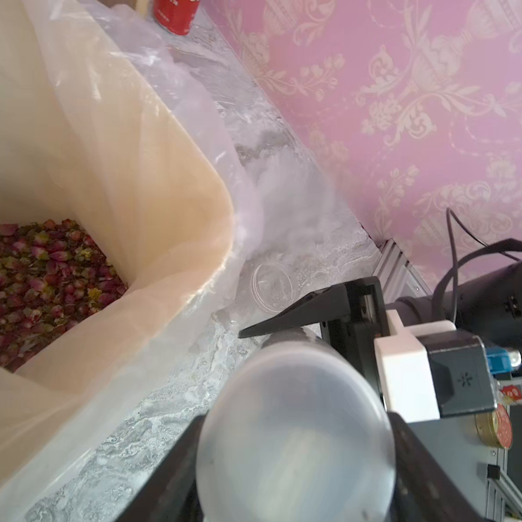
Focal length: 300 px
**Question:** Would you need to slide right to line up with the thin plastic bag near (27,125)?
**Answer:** no

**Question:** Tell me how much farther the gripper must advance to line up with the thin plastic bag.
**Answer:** 185 mm

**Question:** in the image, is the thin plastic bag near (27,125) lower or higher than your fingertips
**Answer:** higher

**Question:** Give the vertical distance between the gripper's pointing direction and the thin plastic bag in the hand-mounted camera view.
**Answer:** up: 71 mm

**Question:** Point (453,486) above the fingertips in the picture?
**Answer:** no

